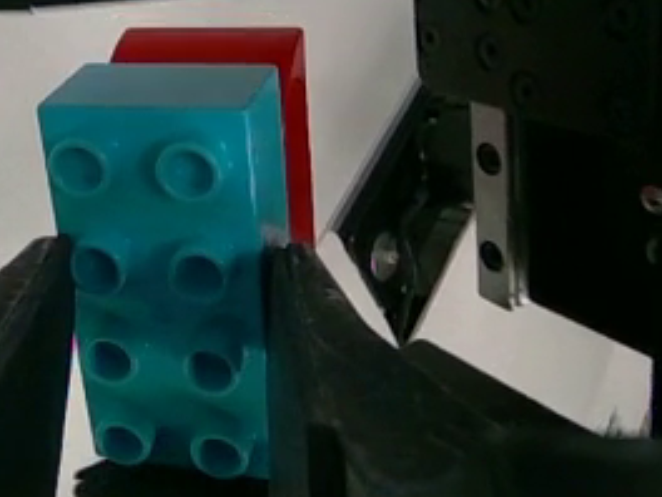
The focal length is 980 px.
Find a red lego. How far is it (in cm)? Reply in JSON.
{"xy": [264, 48], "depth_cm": 14.8}
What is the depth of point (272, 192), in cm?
13.7
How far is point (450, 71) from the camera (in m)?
0.172
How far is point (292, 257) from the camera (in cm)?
13.4
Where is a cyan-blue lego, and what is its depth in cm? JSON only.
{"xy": [164, 156], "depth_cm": 13.0}
